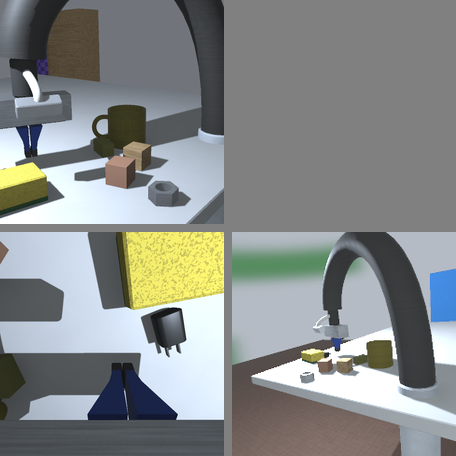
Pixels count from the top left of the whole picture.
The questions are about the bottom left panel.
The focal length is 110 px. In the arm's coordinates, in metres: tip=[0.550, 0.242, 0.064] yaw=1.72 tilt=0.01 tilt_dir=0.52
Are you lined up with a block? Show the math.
Block: pixel (9, 376)
Going straight down, the gripper lands at: (119, 357)
Gap right in the picture ≈ -0.136 m
Gap up in the picture ≈ -0.017 m
Picture right, in the arm's axes = (cos(yaw), sin(yaw)) = (cos(1.72), sin(1.72)) = (-0.149, 0.989)
Picture up, in the arm's axes = (-sin(yaw), cos(yaw)) = (-0.989, -0.149)
Move = gap right × picture right + gap up × picture up = -0.136 × (-0.149, 0.989) + (-0.017) × (-0.989, -0.149) = (0.037, -0.132) m
Goal = tip + move = (0.550, 0.242) + (0.037, -0.132) = (0.587, 0.110) m
Distance to move = √(0.037² + (-0.132)²) = 0.137 m
Lined up (within 0.02 m)? 0.137 ≥ 0.02, so no
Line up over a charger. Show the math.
Charger: pixel (169, 328)
Going straight down, the gripper lands at: (119, 357)
Gap right in the picture ≈ 0.044 m
Gap up in the picture ≈ 0.044 m
Picture right, in the arm's axes = (cos(yaw), sin(yaw)) = (cos(1.72), sin(1.72)) = (-0.149, 0.989)
Picture up, in the arm's axes = (-sin(yaw), cos(yaw)) = (-0.989, -0.149)
Move = gap right × picture right + gap up × picture up = 0.044 × (-0.149, 0.989) + 0.044 × (-0.989, -0.149) = (-0.050, 0.037) m
Goal = tip + move = (0.550, 0.242) + (-0.050, 0.037) = (0.500, 0.279) m
Distance to move = √((-0.050)² + 0.037²) = 0.062 m
Already lined up (within 0.02 m)? 0.062 ≥ 0.02, so no
